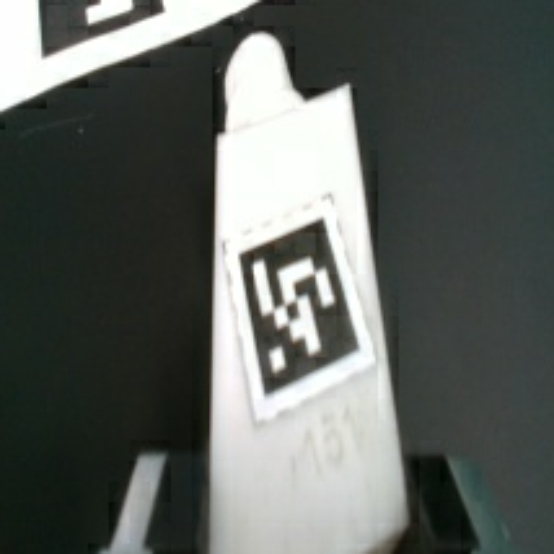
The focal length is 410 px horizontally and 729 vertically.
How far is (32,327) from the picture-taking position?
0.398 feet

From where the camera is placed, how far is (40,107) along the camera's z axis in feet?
0.50

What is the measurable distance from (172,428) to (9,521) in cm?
4.1

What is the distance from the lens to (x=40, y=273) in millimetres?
128

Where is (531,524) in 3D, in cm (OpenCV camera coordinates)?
(6.5, 3.5, 10.4)

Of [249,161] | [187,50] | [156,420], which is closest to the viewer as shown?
[249,161]

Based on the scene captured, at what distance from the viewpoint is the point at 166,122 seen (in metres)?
0.15

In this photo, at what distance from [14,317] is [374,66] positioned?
0.13m

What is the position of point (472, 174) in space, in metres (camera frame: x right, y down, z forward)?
(0.068, -0.020, 0.143)

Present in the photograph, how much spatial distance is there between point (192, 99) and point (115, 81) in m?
0.03

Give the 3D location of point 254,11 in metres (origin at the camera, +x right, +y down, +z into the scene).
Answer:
(-0.009, -0.063, 0.172)

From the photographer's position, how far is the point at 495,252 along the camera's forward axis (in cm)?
13.2

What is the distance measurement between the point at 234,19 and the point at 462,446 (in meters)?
0.12

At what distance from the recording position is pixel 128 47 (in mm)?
164

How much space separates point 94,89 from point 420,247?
0.402 ft

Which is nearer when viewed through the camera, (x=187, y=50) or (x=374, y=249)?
(x=374, y=249)

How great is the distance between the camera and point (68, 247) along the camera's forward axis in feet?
0.43

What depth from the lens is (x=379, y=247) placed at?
132 millimetres

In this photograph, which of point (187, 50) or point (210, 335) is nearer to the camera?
point (210, 335)

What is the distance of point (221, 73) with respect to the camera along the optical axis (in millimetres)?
159

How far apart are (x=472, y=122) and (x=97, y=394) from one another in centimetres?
13.8

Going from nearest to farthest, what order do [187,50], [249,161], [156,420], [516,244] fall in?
1. [249,161]
2. [156,420]
3. [516,244]
4. [187,50]

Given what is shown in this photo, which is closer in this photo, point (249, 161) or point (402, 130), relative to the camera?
point (249, 161)
